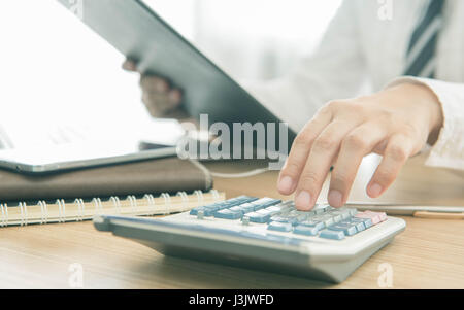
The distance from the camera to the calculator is 42 cm.
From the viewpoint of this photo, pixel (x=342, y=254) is 41 cm away.
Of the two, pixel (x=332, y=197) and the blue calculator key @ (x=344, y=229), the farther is pixel (x=332, y=197).
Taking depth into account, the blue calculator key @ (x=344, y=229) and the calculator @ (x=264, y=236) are 7 cm apart.
